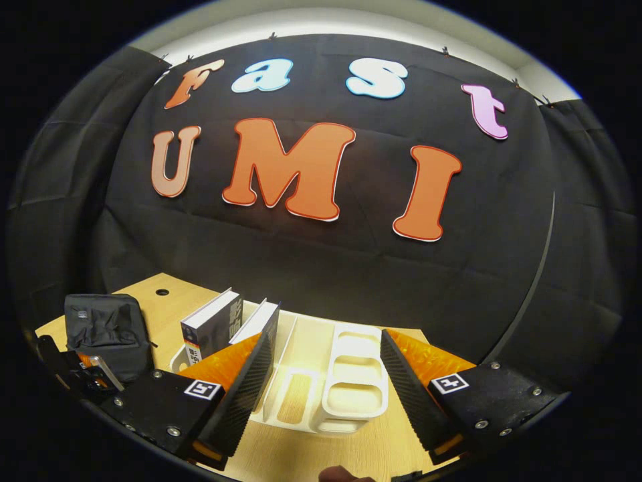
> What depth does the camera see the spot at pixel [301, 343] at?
40 cm.
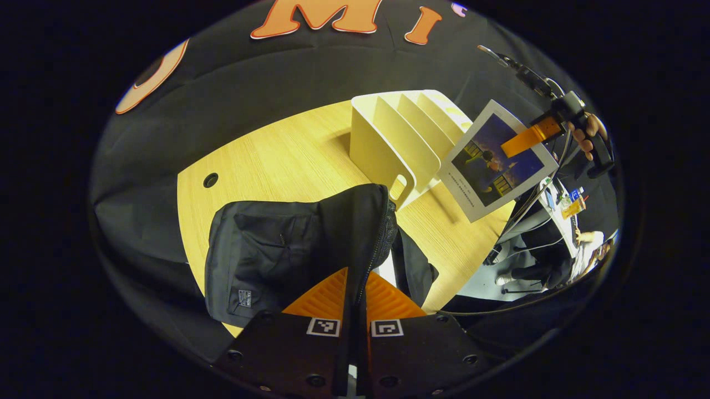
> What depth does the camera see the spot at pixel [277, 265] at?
29 cm.
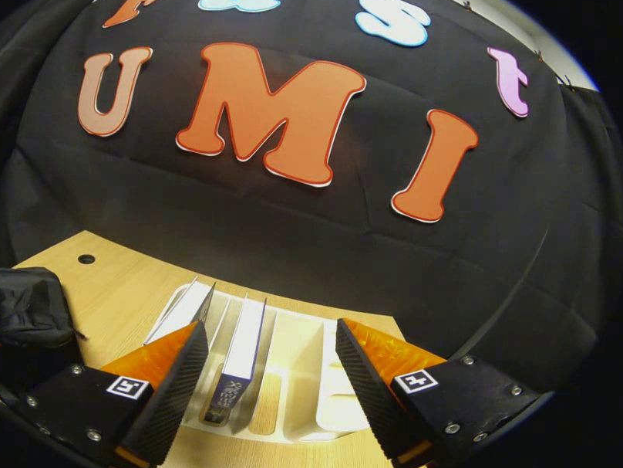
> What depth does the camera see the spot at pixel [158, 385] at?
6 cm.
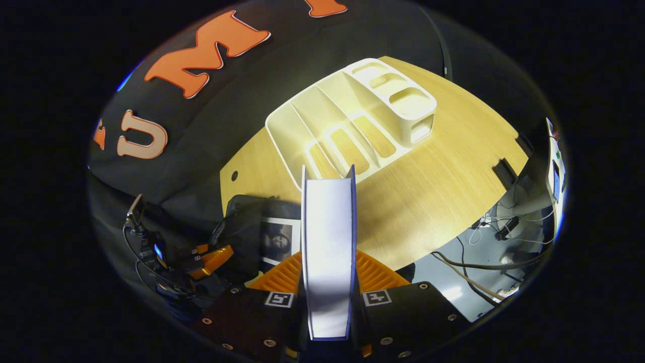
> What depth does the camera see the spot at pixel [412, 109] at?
24 cm.
